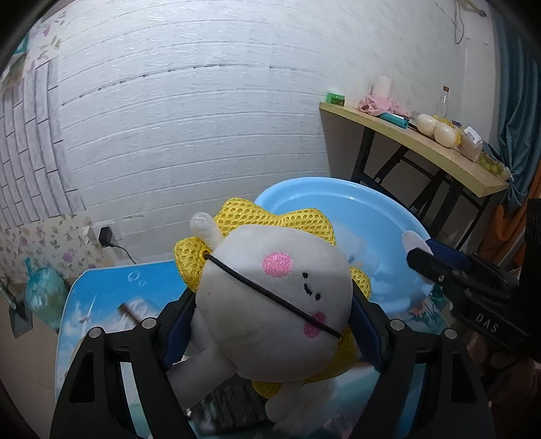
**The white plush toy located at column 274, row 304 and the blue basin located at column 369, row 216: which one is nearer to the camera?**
The white plush toy.

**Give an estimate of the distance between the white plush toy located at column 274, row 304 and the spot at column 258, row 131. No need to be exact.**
65 cm.

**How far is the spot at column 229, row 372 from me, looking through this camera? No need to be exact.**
7 cm.

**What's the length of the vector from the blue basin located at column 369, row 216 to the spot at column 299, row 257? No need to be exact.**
29 cm.

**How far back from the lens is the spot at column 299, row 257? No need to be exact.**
9 cm.

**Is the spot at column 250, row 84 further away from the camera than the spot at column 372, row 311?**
Yes.

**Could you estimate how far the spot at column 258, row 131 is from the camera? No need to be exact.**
63 cm.

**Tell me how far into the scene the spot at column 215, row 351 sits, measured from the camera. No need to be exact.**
7 cm.

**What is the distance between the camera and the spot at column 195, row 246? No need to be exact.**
10 cm.

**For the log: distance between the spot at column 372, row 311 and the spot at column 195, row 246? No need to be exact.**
9 cm.

